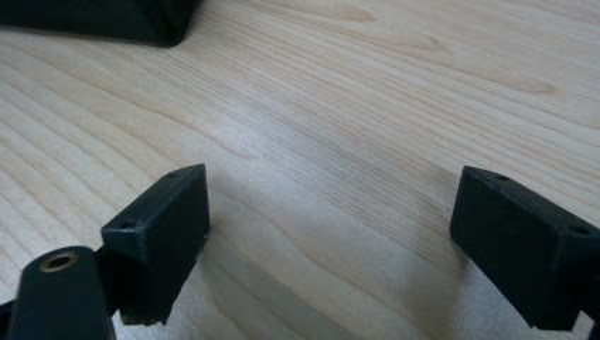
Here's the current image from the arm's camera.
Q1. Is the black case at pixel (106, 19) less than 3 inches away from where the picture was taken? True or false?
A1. false

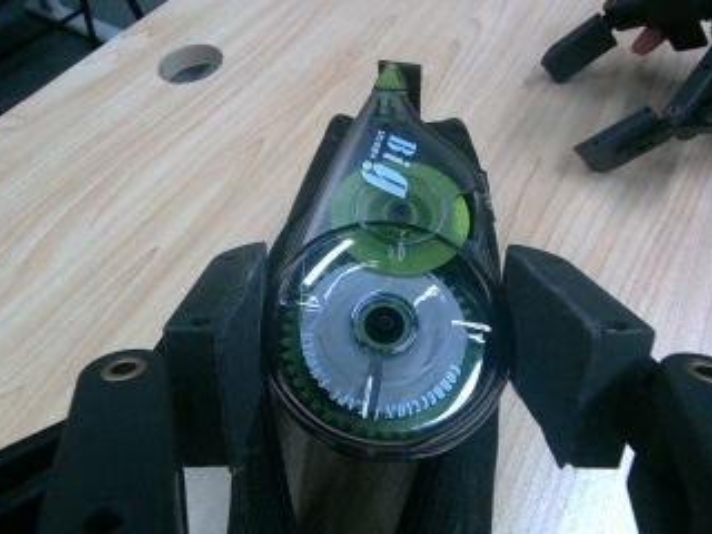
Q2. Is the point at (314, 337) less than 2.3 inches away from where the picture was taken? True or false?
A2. false

